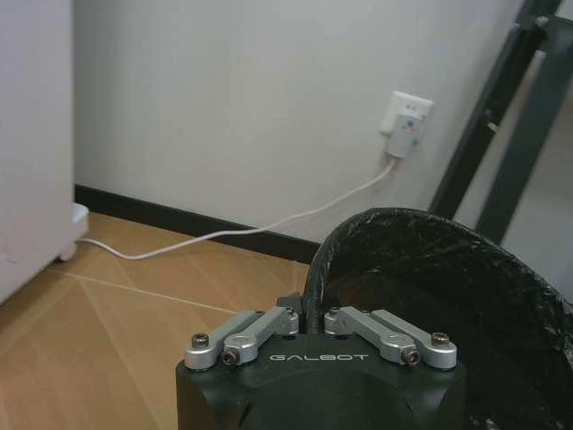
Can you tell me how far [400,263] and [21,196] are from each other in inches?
19.31

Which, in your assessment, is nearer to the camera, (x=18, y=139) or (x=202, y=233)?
(x=18, y=139)

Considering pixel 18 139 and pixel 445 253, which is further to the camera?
pixel 18 139

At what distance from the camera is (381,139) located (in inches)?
29.67

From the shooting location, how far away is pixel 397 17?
66.1 cm

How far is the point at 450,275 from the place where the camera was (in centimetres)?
29.2

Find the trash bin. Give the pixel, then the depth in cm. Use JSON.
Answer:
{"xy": [452, 298], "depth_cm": 29.7}

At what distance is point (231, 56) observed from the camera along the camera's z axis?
2.318 ft

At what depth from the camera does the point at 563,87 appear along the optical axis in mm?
464

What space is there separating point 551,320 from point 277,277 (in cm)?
59.3

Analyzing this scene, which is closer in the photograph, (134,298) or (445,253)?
(445,253)

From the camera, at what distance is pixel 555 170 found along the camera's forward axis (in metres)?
0.761

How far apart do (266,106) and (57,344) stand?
55.4cm

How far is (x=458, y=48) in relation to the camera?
0.676m

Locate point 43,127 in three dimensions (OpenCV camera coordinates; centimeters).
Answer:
(-33.4, -12.1, 49.1)

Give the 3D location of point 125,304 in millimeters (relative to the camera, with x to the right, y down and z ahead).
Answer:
(-279, 156, 618)

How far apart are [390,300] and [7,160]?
47.1 centimetres

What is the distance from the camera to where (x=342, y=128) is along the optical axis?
2.462 ft
